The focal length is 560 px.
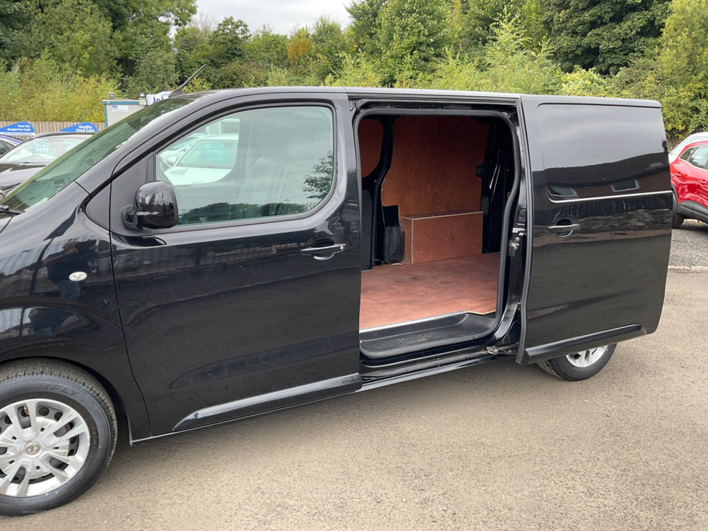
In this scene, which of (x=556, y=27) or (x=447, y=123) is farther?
(x=556, y=27)

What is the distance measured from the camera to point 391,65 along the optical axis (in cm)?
3247

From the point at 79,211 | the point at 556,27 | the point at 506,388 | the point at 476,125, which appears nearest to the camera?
the point at 79,211

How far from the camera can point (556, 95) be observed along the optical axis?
3539 mm

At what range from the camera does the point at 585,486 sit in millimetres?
2914

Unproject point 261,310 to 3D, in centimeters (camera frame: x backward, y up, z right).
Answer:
(-279, -23, -47)

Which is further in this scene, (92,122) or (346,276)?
(92,122)

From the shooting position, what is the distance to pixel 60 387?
2439 mm

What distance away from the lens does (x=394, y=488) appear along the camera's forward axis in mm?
2857

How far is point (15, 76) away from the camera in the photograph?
69.3ft

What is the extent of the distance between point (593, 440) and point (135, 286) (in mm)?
2764

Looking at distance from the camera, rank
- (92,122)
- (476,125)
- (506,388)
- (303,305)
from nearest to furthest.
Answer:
(303,305) < (506,388) < (476,125) < (92,122)

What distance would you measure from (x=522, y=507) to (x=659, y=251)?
218 centimetres

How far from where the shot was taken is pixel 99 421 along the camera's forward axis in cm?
256

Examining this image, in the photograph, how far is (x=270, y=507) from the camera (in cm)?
269

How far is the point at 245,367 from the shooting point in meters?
2.83

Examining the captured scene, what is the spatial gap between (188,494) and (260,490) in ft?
1.16

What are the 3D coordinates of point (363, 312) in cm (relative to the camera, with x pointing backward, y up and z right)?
(-427, -36, 7)

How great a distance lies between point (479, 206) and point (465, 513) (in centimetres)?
420

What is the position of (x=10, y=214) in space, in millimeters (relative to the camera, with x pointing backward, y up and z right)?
(-2535, 232, -1562)

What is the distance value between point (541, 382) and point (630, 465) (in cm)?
111

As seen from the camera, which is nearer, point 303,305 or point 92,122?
point 303,305

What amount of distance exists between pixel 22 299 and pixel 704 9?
967 inches
